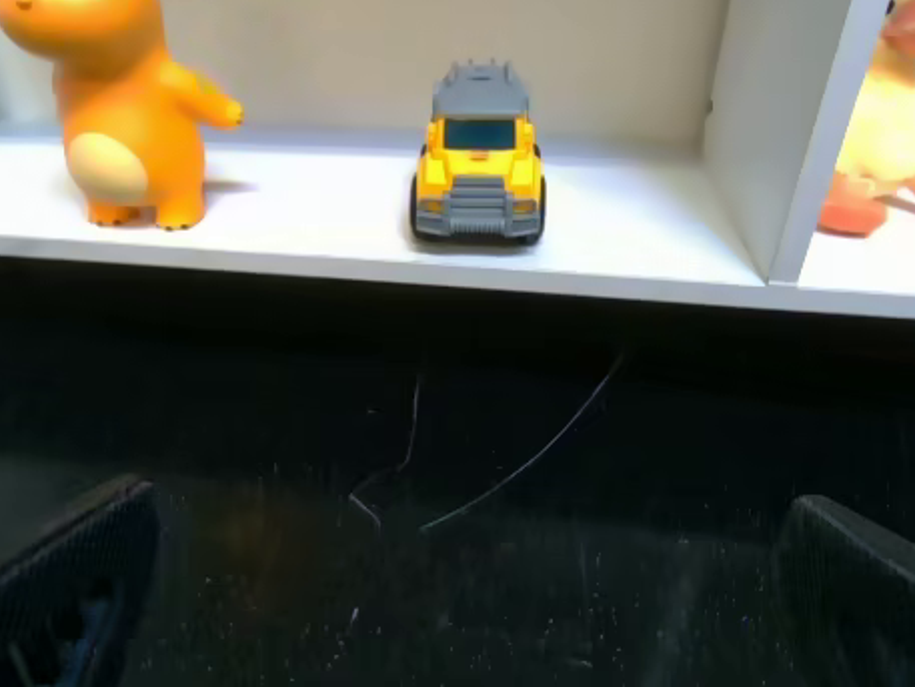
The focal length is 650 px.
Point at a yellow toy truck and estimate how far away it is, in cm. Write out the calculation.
Position in the image: (479, 151)
Endpoints: (423, 146), (539, 155)
Size in the image = √((539 − 423)² + (155 − 146)²) = 116 px
True size ≈ 5.2 cm
Distance from the camera = focal length × true size ÷ size in the image = 650 × 5.2 ÷ 116 = 29.1 cm
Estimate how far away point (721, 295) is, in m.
0.283
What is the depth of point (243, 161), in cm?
42.3
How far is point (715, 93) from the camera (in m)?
0.394
